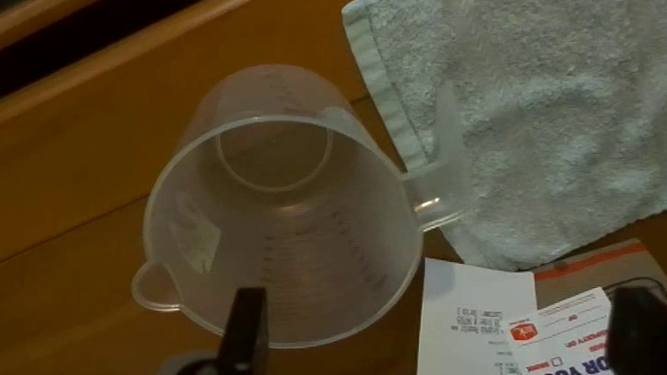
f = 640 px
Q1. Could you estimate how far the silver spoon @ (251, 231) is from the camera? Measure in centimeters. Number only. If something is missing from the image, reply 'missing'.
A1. missing

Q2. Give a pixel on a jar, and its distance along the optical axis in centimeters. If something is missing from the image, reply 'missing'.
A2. (282, 244), 39.4 cm

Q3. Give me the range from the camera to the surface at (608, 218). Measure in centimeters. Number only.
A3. 45.9

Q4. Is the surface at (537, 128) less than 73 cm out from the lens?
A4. yes

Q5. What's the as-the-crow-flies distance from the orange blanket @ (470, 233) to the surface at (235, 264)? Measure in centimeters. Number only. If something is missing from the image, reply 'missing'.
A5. missing

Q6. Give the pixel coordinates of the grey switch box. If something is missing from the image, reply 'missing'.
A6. missing

